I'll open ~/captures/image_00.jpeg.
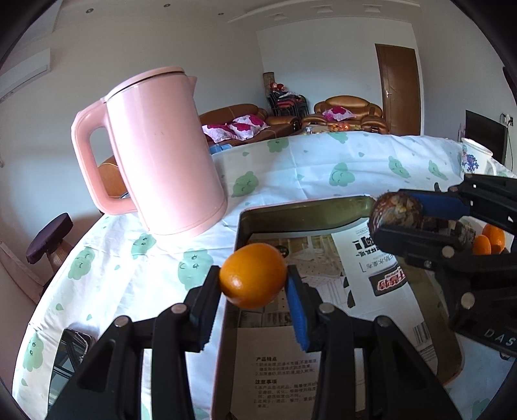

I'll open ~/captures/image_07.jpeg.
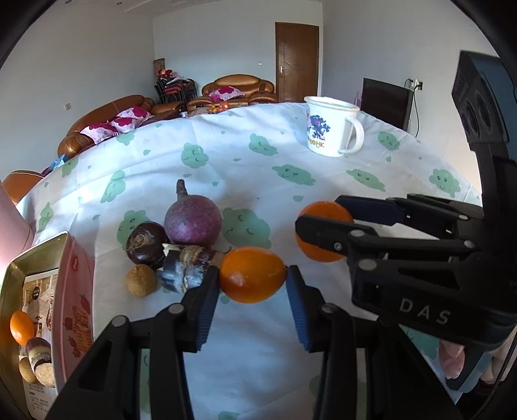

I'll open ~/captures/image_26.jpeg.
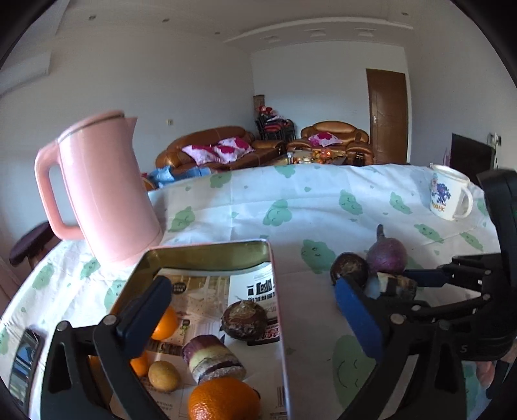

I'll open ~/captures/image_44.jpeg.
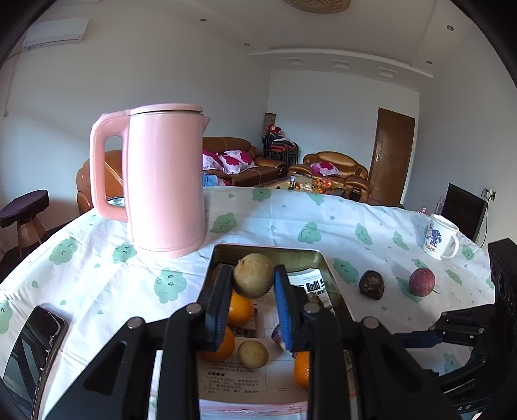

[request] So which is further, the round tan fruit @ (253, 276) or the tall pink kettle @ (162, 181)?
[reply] tall pink kettle
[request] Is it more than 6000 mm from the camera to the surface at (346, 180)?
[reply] nope
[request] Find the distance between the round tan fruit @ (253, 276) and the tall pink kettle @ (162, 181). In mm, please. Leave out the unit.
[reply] 208
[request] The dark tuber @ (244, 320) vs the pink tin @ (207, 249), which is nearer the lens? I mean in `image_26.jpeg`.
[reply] dark tuber
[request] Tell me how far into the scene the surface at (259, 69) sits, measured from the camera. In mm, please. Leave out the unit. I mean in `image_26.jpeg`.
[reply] 3644
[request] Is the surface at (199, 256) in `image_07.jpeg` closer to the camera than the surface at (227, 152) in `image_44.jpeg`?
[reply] yep
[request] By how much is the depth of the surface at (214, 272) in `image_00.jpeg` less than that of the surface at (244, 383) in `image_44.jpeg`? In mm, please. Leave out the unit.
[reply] 23
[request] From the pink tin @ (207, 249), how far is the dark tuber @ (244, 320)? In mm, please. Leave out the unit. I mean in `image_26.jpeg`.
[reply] 94
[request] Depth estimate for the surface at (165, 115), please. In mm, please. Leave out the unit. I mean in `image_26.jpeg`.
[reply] 2344
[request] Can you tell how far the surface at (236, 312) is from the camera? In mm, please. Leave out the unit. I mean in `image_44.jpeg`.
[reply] 179
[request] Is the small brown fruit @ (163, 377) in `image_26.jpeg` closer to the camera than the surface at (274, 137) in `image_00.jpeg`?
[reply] yep
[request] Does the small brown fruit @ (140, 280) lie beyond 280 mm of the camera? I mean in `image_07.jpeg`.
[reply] nope
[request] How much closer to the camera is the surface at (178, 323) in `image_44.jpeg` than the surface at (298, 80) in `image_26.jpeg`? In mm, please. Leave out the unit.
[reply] 3337
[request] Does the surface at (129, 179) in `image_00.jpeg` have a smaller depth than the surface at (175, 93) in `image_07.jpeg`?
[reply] yep
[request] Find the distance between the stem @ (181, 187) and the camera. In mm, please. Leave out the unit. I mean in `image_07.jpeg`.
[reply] 171
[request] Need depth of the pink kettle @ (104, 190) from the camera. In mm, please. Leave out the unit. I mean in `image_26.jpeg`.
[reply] 215
